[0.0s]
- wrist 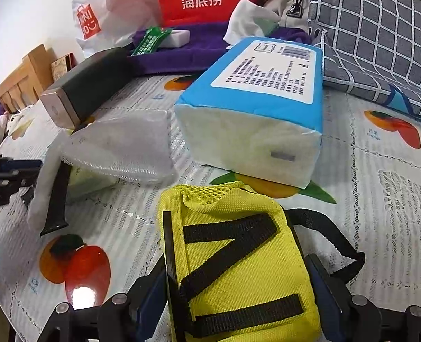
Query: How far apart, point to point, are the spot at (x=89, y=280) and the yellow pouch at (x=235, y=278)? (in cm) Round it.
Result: About 10 cm
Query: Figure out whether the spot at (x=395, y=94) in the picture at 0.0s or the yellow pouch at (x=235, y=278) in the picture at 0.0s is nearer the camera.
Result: The yellow pouch at (x=235, y=278) in the picture at 0.0s
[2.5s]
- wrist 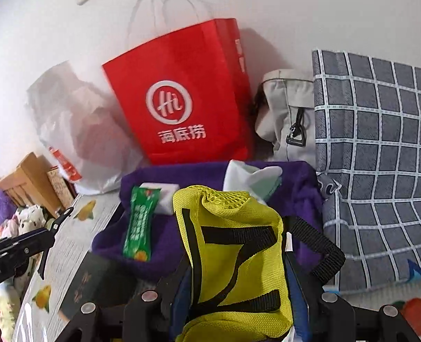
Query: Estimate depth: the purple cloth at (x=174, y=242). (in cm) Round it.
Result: About 31 cm
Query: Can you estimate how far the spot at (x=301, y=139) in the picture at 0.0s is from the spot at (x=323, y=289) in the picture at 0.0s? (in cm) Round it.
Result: About 8 cm
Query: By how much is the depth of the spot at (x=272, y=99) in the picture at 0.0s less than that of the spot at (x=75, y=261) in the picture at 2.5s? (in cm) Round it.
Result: 24 cm
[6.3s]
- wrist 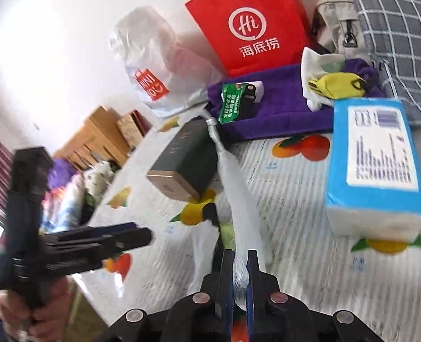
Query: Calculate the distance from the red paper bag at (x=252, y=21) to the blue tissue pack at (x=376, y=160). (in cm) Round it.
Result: About 41 cm
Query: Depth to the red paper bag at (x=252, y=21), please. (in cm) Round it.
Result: About 38 cm
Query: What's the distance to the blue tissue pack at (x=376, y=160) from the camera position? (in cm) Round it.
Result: About 14 cm
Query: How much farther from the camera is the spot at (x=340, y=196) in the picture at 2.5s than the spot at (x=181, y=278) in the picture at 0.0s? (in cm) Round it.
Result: 15 cm
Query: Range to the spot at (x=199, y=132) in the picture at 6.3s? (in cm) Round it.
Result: About 32 cm
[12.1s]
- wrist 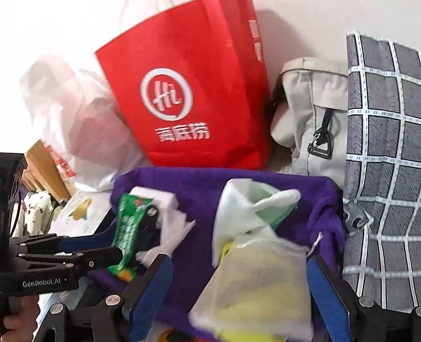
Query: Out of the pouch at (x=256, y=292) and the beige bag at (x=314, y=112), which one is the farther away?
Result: The beige bag
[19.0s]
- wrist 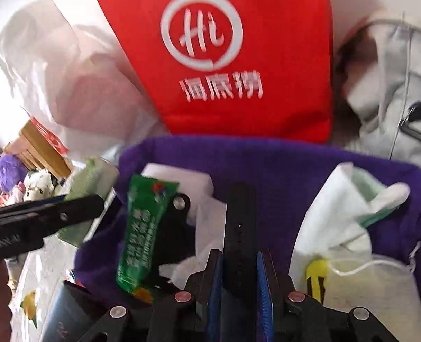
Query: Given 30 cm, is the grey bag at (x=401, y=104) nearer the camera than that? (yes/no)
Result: Yes
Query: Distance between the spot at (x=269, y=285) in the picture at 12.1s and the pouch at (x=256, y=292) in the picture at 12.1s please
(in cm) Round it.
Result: About 1 cm
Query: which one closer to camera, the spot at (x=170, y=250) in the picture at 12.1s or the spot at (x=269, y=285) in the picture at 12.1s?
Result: The spot at (x=269, y=285) in the picture at 12.1s
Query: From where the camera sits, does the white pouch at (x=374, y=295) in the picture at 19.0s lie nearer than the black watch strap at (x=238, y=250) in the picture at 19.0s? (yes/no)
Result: Yes
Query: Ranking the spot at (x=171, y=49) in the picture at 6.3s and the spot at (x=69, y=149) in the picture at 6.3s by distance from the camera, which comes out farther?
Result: The spot at (x=69, y=149) in the picture at 6.3s
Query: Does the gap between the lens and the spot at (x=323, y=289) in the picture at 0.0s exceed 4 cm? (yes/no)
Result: Yes
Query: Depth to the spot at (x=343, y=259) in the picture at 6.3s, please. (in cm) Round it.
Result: About 15 cm
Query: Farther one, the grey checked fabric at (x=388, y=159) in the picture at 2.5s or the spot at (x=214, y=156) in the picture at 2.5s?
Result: The spot at (x=214, y=156) in the picture at 2.5s
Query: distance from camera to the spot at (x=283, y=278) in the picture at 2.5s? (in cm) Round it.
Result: About 9 cm
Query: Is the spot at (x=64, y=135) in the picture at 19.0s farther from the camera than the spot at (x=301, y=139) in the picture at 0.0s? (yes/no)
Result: Yes
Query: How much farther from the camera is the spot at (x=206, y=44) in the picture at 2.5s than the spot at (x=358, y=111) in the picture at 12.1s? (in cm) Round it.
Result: 12 cm
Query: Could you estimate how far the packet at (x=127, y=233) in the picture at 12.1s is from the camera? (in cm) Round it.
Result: About 28 cm
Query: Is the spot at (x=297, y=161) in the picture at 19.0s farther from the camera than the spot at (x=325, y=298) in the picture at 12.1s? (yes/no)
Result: Yes
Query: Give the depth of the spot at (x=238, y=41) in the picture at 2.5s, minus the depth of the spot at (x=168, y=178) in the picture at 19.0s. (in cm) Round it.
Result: 11 cm
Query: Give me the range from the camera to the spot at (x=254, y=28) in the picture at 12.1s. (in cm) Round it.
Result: About 26 cm
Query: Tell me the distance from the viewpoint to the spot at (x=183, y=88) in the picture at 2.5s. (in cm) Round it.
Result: About 33 cm
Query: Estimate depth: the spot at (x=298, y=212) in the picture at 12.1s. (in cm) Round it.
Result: About 24 cm
